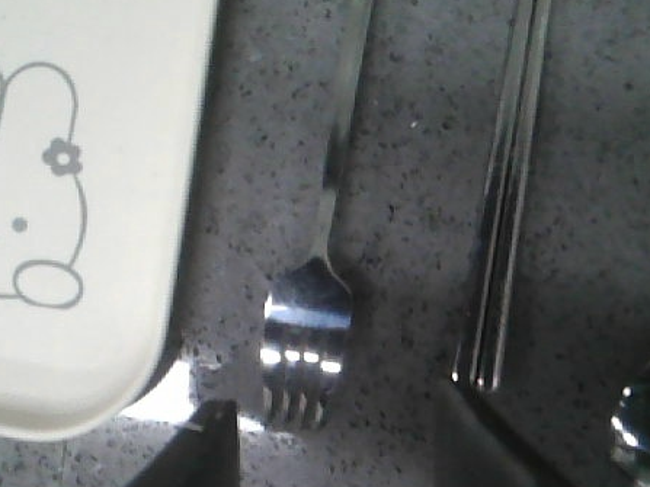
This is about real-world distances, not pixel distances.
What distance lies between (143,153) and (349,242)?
0.224ft

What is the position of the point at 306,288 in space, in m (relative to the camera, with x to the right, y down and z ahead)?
(-0.006, 0.013, 0.211)

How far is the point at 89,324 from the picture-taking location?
21.7cm

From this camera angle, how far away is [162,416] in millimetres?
216

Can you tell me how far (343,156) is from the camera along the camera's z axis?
21.8 cm

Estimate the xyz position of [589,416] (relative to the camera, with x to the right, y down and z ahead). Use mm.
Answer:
(79, 51, 213)

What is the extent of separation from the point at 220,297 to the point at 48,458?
0.071 m

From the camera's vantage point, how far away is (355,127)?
0.219m

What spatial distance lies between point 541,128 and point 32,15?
0.159 m

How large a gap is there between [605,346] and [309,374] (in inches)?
3.49

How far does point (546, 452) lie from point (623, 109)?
105 millimetres

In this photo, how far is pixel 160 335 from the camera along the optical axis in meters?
0.208

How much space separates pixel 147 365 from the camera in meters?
0.207

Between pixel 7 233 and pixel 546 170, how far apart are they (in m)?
0.164

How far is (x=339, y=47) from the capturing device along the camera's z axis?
220 mm

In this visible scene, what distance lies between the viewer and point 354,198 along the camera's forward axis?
0.714 ft

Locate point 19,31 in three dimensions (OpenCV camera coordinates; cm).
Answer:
(-9.3, -6.5, 22.2)

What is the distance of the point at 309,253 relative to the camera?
0.711 feet
